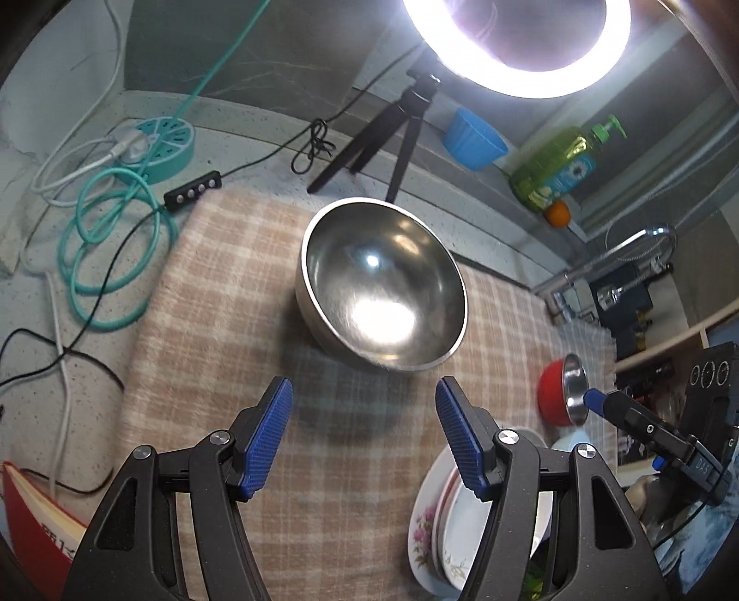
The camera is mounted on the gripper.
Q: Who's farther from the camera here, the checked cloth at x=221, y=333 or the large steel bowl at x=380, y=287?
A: the large steel bowl
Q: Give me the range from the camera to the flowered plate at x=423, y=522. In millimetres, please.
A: about 183 mm
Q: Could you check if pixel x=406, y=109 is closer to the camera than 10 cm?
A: no
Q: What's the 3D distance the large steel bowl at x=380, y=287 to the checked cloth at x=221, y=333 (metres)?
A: about 0.142 m
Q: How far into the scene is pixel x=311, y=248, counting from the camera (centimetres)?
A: about 19.9 cm
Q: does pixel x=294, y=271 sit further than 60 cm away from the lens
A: no
